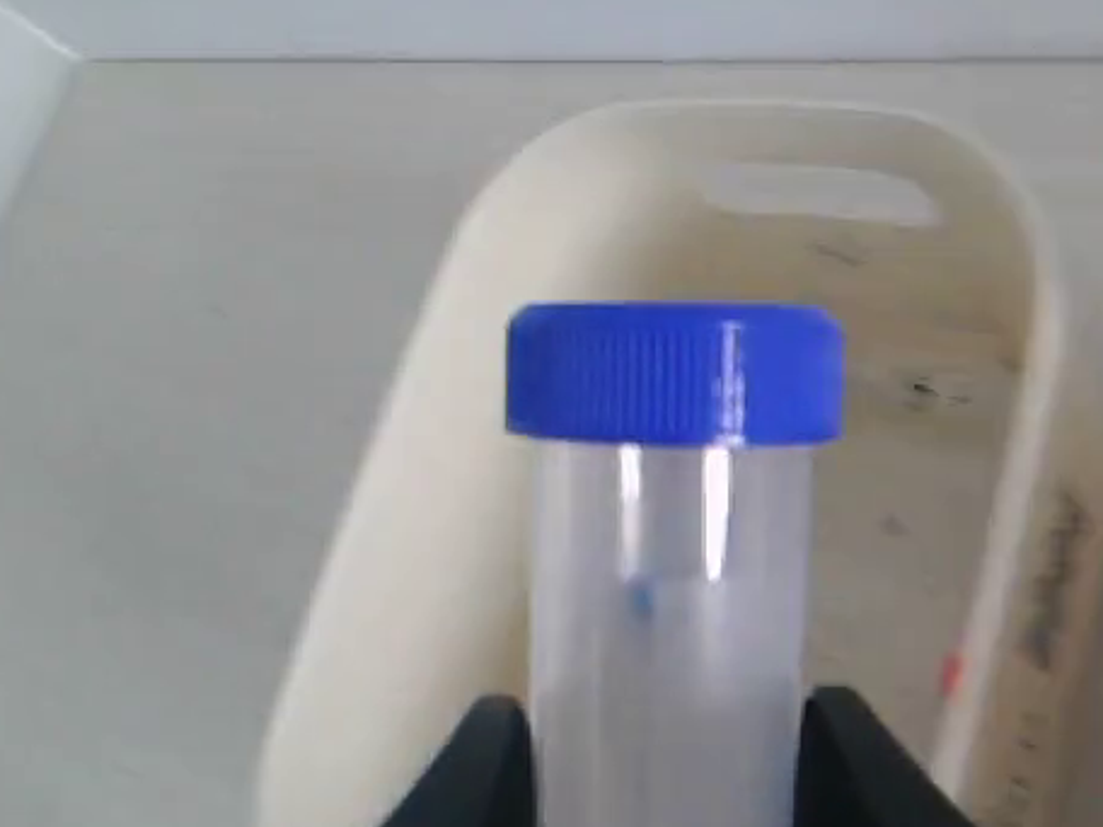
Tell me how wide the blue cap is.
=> The blue cap: about 12 millimeters.
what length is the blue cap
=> Best guess, 30 millimeters.
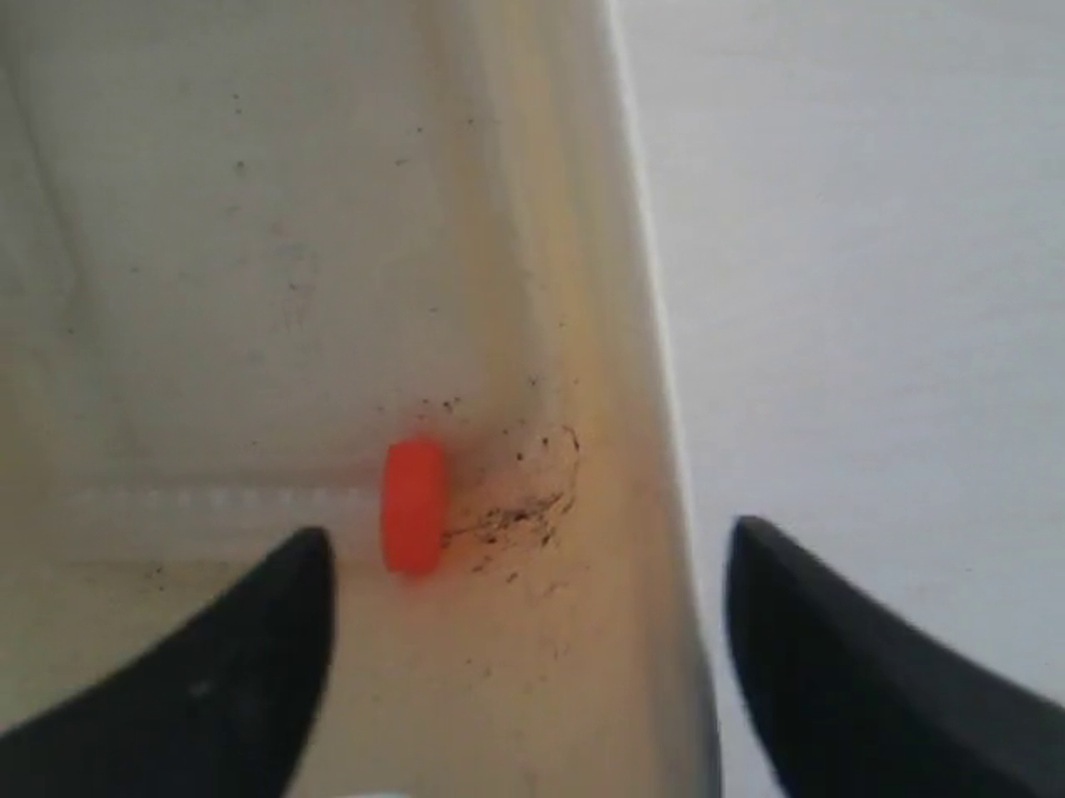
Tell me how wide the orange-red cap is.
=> The orange-red cap: about 18 millimeters.
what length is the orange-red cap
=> Best guess, 39 millimeters.
